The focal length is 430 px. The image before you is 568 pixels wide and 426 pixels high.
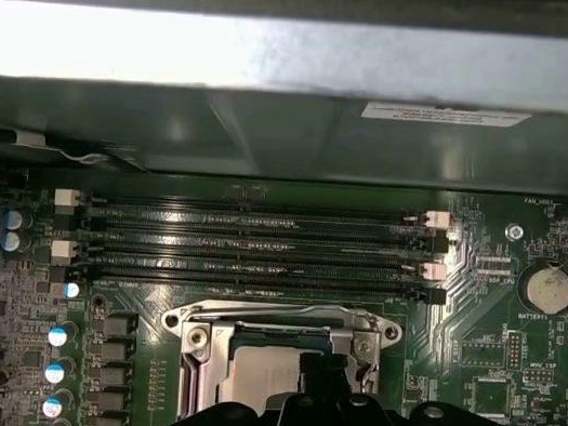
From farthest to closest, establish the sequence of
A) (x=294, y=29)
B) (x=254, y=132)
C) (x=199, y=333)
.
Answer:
(x=199, y=333), (x=254, y=132), (x=294, y=29)

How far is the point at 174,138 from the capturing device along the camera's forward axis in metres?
0.142

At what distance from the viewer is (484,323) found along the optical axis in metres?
0.184

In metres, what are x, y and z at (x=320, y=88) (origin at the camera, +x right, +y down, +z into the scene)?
(0.003, -0.011, 0.037)

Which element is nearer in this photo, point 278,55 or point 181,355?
point 278,55

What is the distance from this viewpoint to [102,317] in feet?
0.608

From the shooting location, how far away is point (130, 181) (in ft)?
0.610

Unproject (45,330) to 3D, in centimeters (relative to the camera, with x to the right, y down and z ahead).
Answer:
(-10.2, 5.0, 18.5)

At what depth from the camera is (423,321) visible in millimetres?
184

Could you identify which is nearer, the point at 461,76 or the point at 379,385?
the point at 461,76

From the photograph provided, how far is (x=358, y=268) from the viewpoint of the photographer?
18.3cm

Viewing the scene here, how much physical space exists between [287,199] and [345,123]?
0.308 ft

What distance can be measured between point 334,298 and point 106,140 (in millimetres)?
109

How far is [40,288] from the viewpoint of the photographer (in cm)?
18.5

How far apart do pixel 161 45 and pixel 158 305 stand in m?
0.163

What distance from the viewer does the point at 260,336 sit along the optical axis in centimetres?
18.0

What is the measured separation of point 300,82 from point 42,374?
0.197m
